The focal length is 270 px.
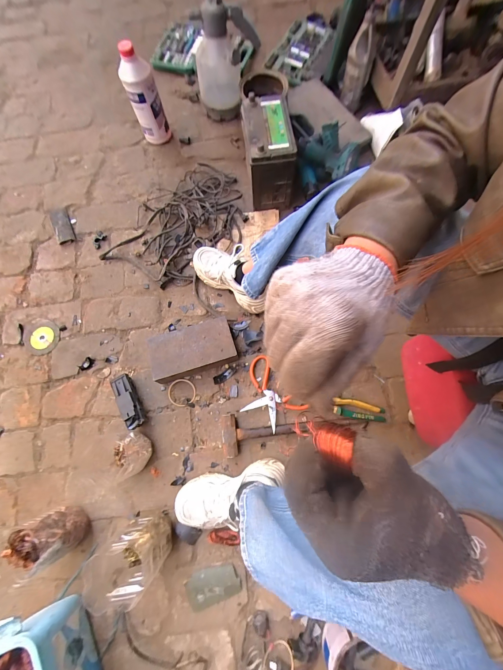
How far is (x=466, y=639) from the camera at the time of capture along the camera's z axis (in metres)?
0.20

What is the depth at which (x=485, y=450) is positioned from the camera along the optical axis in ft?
1.08

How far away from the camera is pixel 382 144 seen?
93.7cm

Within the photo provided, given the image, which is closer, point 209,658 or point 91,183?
point 209,658

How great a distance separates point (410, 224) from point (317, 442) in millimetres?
186

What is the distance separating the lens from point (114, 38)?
2.497ft

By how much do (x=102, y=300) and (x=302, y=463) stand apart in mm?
779

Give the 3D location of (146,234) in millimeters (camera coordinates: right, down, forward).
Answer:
(-315, -303, 800)

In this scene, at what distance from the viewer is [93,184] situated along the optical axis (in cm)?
82.8

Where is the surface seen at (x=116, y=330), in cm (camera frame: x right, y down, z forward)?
(-37.9, -1.2, 74.8)

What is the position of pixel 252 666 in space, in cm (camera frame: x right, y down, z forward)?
(0.2, 68.7, 55.2)

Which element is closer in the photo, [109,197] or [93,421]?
[93,421]

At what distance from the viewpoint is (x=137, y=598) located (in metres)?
0.47

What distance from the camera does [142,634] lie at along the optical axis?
1.869 ft

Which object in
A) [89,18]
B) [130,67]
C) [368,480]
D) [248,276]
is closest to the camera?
[368,480]

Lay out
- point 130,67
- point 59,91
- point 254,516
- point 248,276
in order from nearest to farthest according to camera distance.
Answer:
point 254,516, point 248,276, point 130,67, point 59,91

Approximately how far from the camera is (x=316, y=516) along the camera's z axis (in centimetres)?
15.1

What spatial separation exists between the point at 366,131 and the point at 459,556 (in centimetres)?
113.7

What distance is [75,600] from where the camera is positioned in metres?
0.57

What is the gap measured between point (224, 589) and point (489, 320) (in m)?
0.73

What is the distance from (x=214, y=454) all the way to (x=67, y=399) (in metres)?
0.41

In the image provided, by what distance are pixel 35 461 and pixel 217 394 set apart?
0.48 metres

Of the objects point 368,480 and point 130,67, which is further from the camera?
point 130,67
